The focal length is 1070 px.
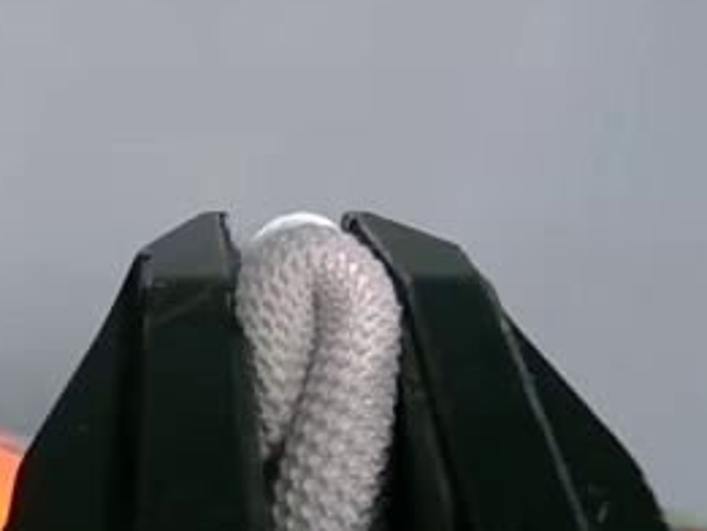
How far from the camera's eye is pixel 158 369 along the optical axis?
0.065 meters

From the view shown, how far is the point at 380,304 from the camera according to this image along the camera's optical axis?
74mm

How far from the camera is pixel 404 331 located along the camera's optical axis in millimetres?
74

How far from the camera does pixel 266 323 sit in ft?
0.241

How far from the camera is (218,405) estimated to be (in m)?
0.062

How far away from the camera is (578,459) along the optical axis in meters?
0.066

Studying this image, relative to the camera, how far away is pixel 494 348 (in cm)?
7.2

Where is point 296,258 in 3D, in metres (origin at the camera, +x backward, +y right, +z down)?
(-0.075, -0.004, -0.001)

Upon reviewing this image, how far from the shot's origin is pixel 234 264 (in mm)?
78

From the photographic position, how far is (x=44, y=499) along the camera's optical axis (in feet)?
0.198
